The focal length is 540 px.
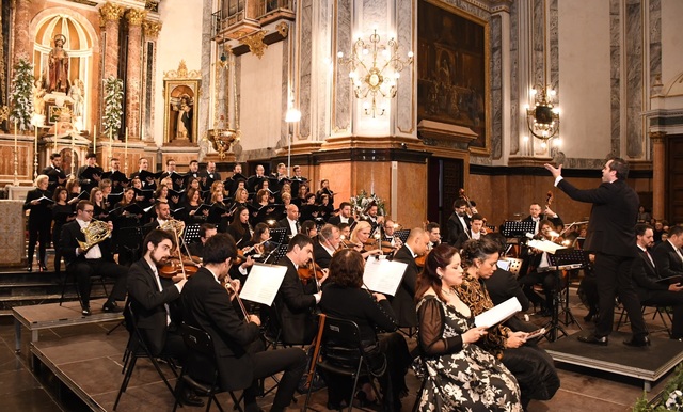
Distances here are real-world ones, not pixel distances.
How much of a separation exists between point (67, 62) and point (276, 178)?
973cm

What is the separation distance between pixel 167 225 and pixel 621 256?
553cm

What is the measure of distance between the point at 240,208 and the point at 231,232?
22.4 inches

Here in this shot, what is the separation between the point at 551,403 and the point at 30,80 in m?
16.0

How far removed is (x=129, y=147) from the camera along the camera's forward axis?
57.5 ft

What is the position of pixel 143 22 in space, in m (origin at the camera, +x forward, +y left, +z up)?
(18.34, 6.77, 6.26)

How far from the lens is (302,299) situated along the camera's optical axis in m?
4.84

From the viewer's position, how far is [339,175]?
13156 millimetres

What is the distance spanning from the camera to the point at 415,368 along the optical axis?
4227mm

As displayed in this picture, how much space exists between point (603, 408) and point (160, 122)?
17565 millimetres

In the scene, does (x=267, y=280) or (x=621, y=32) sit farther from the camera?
(x=621, y=32)

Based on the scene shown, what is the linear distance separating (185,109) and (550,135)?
12.8m

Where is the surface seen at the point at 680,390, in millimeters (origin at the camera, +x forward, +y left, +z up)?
(3689, -2332, -1267)

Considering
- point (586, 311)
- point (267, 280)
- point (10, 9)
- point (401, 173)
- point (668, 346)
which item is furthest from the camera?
point (10, 9)

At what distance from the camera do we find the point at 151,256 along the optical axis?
492 cm

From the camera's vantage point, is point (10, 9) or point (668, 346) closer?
point (668, 346)

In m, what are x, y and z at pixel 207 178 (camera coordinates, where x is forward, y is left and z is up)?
(11.90, 2.97, 0.60)

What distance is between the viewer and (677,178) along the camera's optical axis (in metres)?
16.1

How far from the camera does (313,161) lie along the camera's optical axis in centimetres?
1390

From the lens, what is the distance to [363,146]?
42.5ft

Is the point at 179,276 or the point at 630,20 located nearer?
the point at 179,276

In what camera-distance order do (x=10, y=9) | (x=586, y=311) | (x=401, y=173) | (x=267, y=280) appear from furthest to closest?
1. (x=10, y=9)
2. (x=401, y=173)
3. (x=586, y=311)
4. (x=267, y=280)

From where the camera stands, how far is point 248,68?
1761 centimetres
